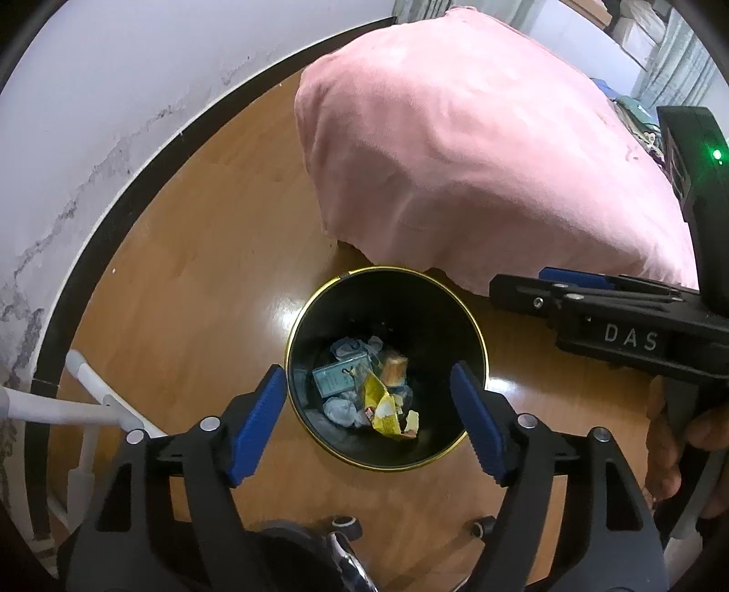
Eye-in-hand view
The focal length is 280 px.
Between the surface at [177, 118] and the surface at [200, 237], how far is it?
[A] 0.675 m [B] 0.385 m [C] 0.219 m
[B]
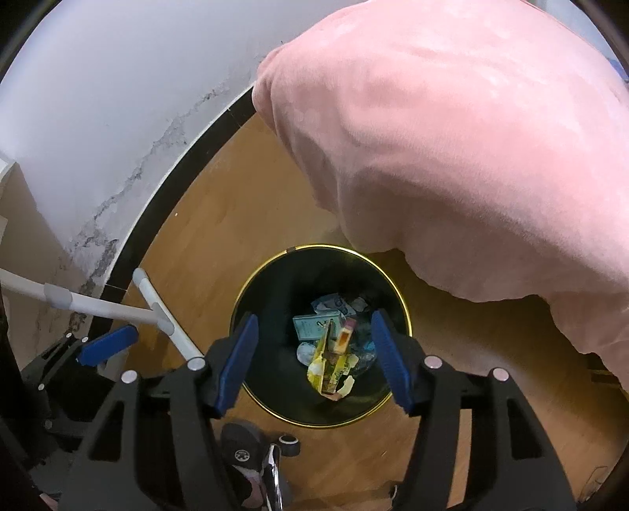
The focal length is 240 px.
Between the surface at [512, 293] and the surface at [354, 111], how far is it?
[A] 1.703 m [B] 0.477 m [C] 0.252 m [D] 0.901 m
[C]
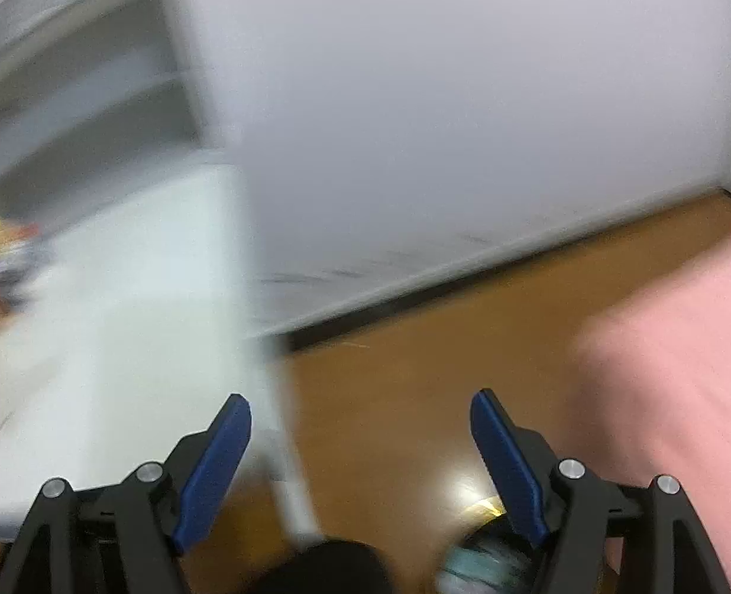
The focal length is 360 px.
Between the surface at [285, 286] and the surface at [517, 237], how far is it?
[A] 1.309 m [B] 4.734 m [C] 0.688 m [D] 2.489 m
[C]
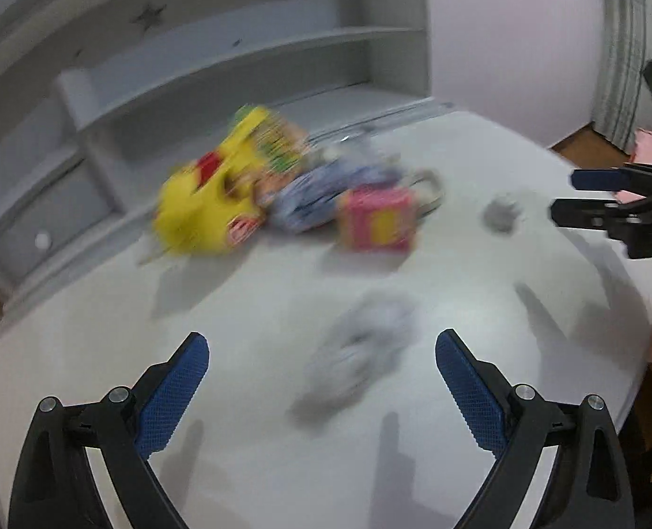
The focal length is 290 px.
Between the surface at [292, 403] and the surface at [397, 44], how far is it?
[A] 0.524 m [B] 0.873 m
[A]
